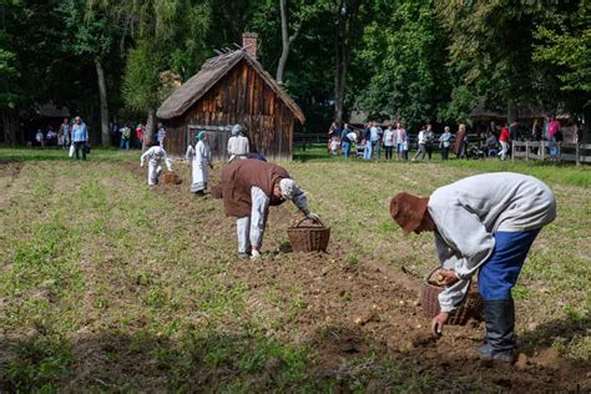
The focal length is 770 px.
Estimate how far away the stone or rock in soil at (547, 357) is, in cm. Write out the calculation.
Endpoints: (531, 359), (559, 359)
Real span ≈ 23.4 cm
Span in pixels = 559 - 531 = 28 px
Depth = focal length · real span / span in pixels = 770 · 23.4 / 28 = 643.5 cm
